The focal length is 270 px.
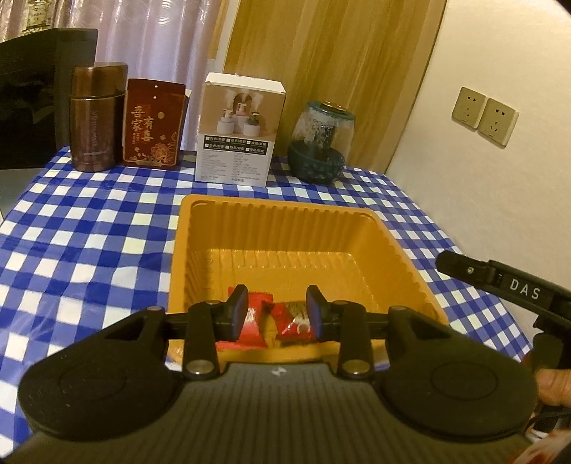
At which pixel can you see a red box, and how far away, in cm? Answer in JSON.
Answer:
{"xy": [153, 125], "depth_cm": 41.2}

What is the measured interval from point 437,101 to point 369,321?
0.69 m

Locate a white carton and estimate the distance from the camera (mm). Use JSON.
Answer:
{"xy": [239, 132], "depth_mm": 429}

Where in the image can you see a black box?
(36, 93)

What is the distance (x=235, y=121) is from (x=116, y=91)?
229 mm

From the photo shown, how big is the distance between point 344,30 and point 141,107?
460 mm

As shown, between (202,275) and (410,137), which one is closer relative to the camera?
(202,275)

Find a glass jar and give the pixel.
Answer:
(321,143)

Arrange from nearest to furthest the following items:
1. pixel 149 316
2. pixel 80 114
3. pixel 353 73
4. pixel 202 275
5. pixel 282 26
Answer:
pixel 149 316 → pixel 202 275 → pixel 80 114 → pixel 282 26 → pixel 353 73

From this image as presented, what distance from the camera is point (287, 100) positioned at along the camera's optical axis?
550 millimetres

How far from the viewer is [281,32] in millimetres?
448

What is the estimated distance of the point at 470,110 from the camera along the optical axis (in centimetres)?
45.3

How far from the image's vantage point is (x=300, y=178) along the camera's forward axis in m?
0.56

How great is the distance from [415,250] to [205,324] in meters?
0.47

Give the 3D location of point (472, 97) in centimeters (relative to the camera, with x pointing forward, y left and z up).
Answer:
(44.1, -45.1, 29.7)

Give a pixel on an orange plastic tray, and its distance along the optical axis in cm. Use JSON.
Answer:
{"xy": [393, 250], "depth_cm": 32.7}

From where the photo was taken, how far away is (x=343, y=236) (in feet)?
1.26

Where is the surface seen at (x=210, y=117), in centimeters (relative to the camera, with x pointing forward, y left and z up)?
(40.3, 11.2, 17.9)

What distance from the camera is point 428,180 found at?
23.73 inches

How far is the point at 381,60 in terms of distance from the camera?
530mm

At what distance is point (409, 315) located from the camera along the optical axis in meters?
0.09

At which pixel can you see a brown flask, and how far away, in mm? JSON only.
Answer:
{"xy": [95, 121], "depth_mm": 355}

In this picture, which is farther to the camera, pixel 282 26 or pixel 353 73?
pixel 353 73
